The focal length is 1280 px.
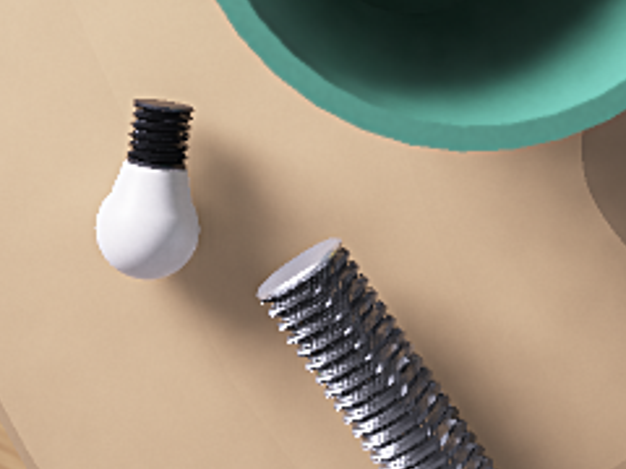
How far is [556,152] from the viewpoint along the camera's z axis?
10.19 inches

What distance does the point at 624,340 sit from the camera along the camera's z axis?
0.874 ft

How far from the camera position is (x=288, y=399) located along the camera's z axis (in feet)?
0.883

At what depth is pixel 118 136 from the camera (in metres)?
0.259

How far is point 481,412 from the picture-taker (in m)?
0.269

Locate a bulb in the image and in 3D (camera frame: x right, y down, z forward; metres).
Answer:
(152, 196), at (-0.030, -0.007, 0.243)
